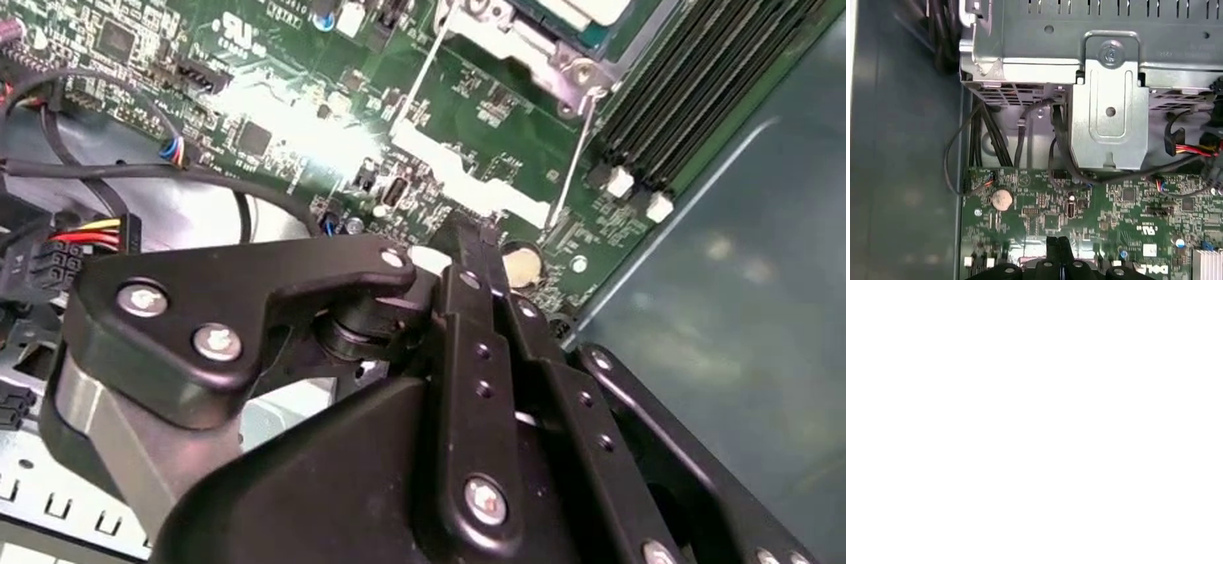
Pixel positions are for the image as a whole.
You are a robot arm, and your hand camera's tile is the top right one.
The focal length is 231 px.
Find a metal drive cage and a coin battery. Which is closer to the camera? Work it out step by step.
Metal drive cage: pixel (1107, 104), depth: about 14.4 cm
Coin battery: pixel (1003, 200), depth: about 21.9 cm
Comparison: 14.4 < 21.9
Closer to the camera: metal drive cage
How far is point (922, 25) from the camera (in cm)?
14.1
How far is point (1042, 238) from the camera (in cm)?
22.4
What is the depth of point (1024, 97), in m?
0.197
